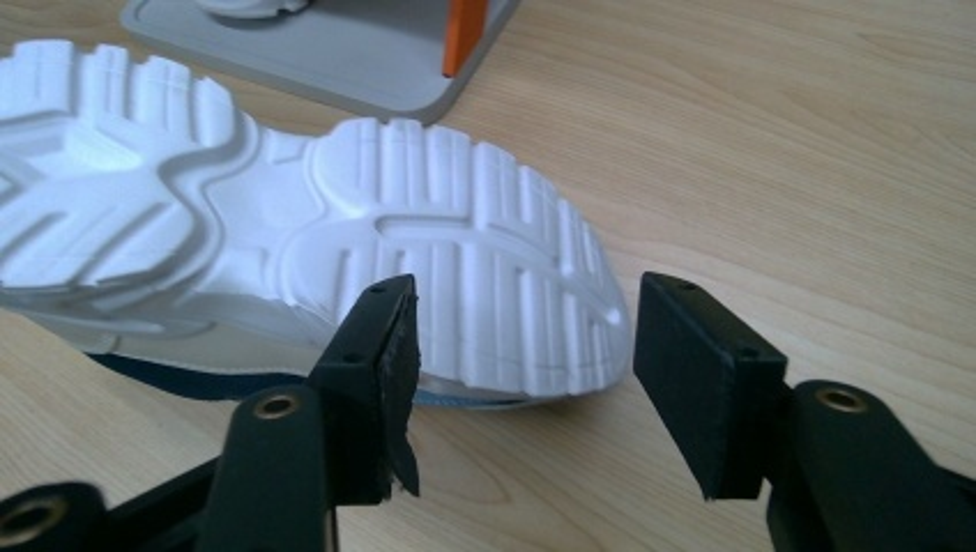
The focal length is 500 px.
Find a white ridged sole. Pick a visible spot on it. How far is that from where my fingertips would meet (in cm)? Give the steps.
Where the fingertips would meet: pixel (526, 304), depth ≈ 11.2 cm
White ridged sole: pixel (201, 233), depth ≈ 13.7 cm
Forward = object depth - fingertip depth = 13.7 - 11.2 = 2.5 cm
Right of the fingertips ≈ -8.7 cm
Down from the fingertips ≈ -1.8 cm
Straight-line distance = √(forward² + right² + down²) = √(2.5² + (-8.7)² + (-1.8)²) = 9.2 cm
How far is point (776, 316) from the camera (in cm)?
20.5
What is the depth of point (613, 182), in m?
0.24
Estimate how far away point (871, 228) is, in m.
0.22
